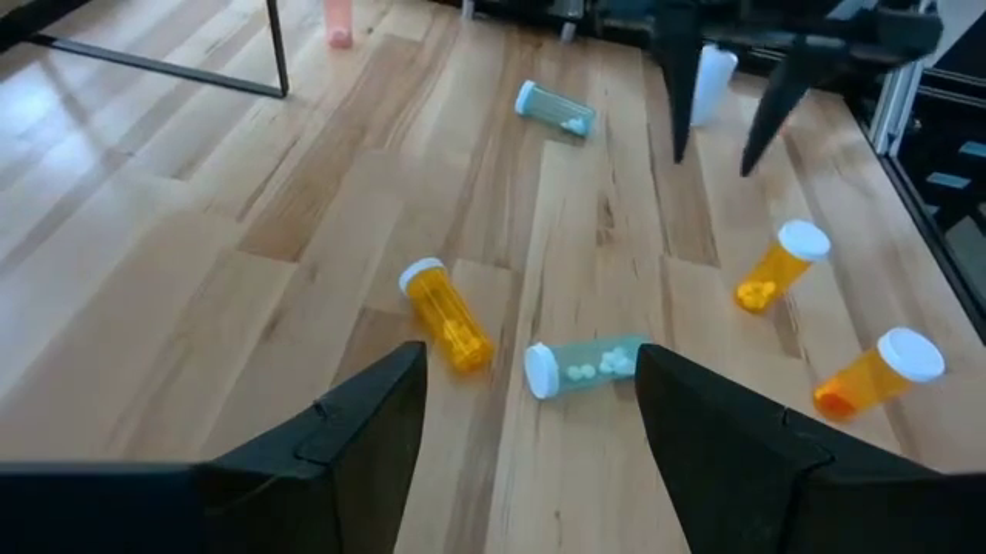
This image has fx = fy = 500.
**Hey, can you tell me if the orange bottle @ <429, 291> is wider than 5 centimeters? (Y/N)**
N

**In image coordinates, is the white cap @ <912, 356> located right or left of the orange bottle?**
right

